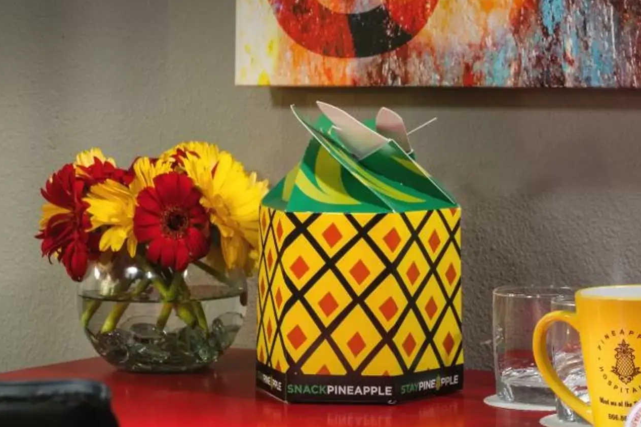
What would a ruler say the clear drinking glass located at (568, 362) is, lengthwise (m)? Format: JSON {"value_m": 0.08}
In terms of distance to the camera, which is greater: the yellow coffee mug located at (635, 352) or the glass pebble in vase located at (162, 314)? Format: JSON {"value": "glass pebble in vase"}
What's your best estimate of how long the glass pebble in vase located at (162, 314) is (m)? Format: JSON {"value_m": 0.12}
